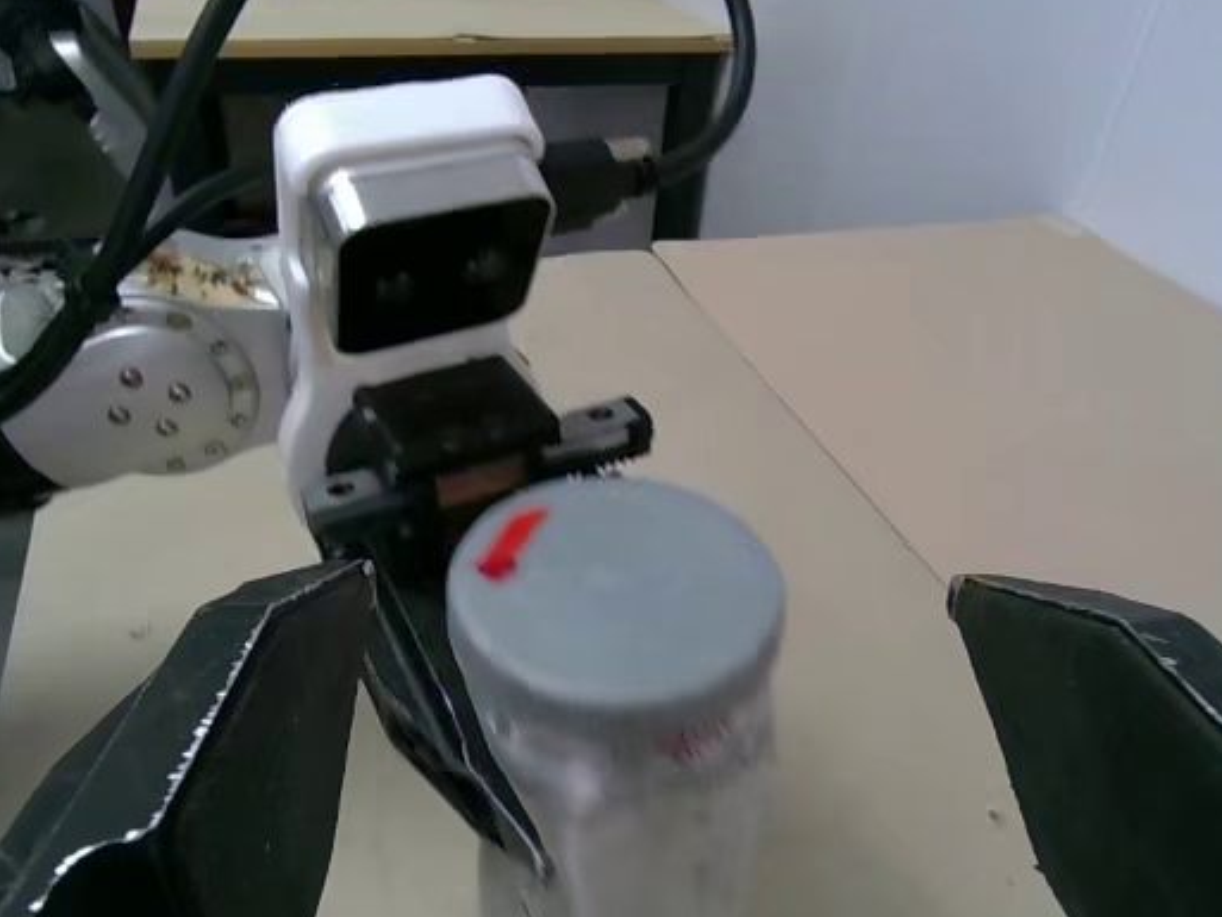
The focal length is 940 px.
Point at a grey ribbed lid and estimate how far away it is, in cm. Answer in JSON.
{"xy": [634, 618], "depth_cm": 12.5}
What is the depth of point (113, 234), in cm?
18.5
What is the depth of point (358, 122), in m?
0.166
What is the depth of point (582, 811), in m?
0.125
